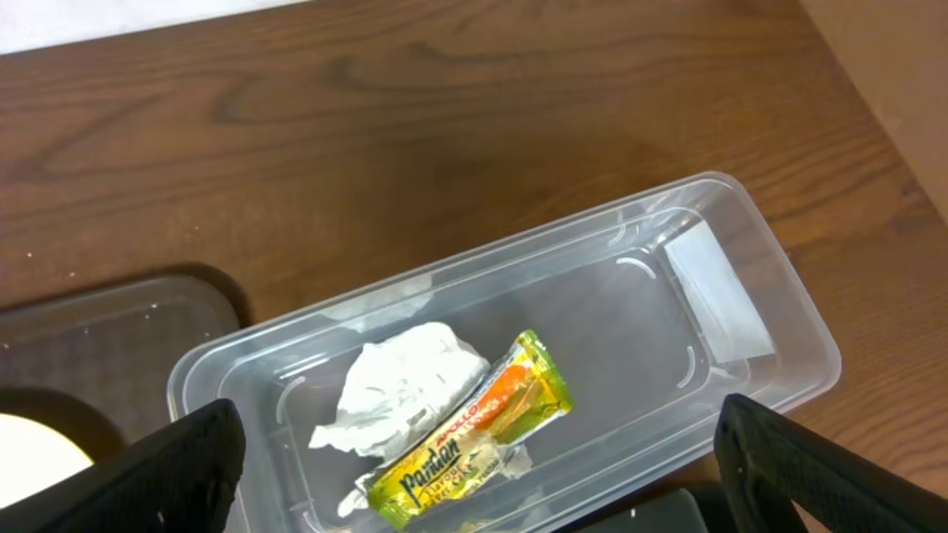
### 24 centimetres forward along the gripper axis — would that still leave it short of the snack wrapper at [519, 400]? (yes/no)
no

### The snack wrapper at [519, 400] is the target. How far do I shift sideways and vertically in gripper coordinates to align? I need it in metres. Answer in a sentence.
In gripper coordinates, pointing the fingers straight at the snack wrapper at [519, 400] calls for a shift of 0.028 metres to the right and 0.118 metres down.

